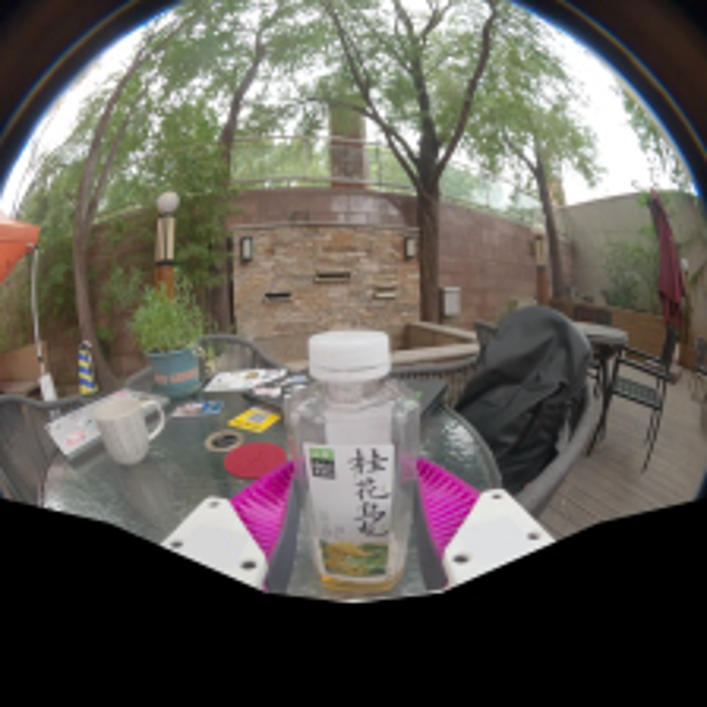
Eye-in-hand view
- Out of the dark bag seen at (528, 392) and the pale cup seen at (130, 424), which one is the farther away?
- That's the dark bag.
